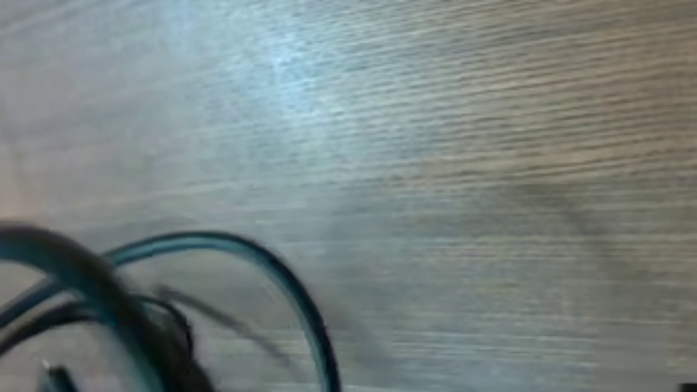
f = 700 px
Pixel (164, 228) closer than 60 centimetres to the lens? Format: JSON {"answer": true}
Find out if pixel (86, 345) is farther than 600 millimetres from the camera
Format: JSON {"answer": false}
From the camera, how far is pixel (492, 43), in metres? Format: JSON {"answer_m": 0.247}
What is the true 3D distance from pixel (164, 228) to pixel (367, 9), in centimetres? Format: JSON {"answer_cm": 15.0}
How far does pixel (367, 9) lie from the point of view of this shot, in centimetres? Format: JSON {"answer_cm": 27.1}
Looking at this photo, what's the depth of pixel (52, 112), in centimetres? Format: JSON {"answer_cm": 37.4}
